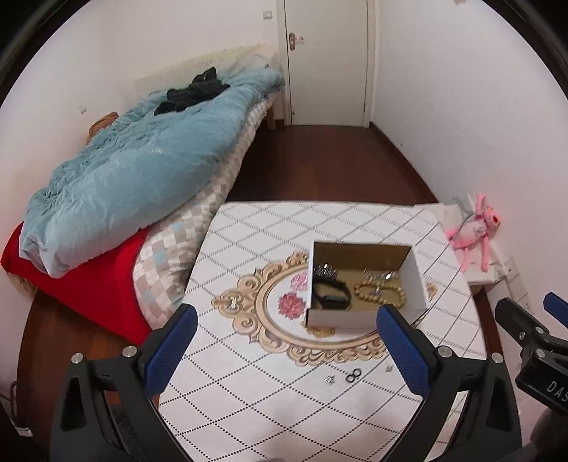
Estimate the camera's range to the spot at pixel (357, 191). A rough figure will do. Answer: 127 centimeters
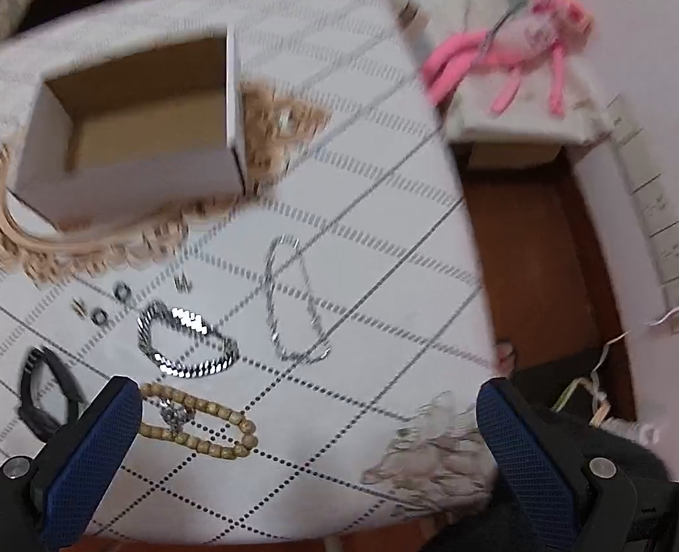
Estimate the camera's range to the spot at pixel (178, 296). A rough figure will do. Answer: 28 centimeters
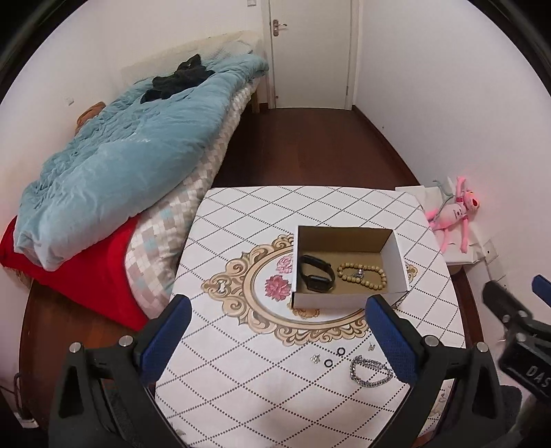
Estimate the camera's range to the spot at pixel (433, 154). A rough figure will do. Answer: 88 centimeters
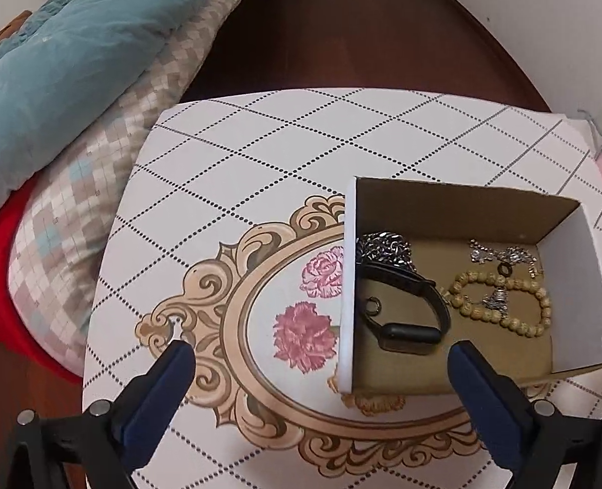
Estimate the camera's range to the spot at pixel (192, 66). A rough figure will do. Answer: 44 centimeters
